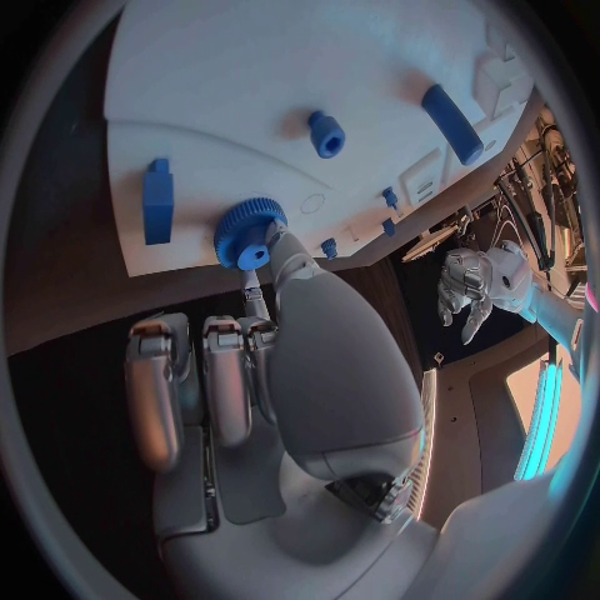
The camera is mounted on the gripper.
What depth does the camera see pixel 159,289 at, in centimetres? 14.8 cm or so.
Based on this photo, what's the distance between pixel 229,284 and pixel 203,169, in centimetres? Best guess: 18.4 cm.
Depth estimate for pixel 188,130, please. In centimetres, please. The camera is 4.8 cm from pixel 188,130.
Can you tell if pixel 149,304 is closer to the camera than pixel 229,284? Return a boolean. true
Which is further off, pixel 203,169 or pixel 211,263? The more distant is pixel 211,263.
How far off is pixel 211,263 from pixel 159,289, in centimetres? 6.8 cm
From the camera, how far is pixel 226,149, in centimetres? Close to 6.5 cm.
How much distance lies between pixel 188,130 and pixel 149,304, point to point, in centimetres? Just about 18.7 cm.
